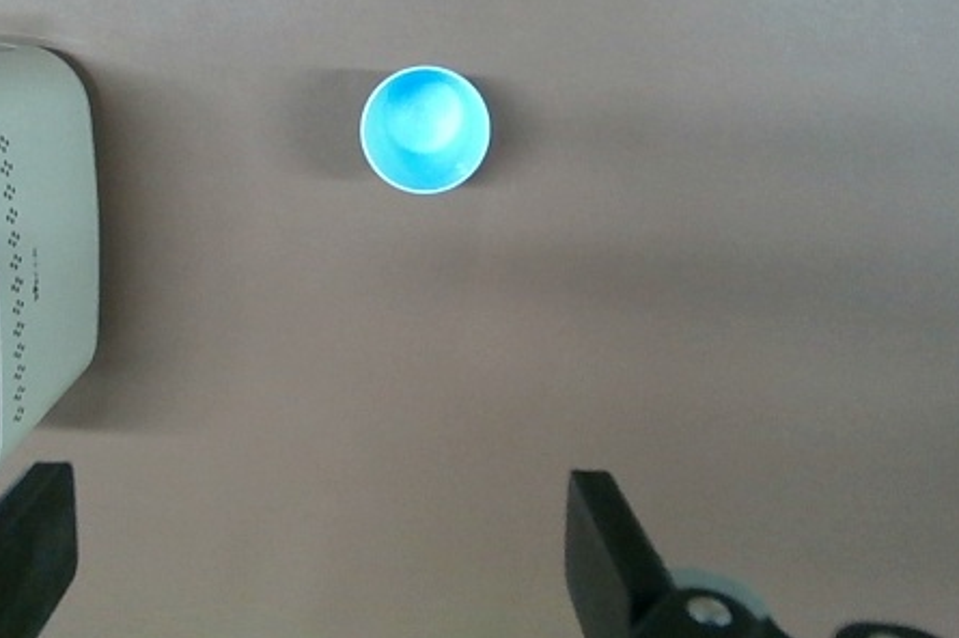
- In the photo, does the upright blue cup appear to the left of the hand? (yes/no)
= no
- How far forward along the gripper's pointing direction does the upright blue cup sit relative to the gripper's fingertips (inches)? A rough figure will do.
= 16
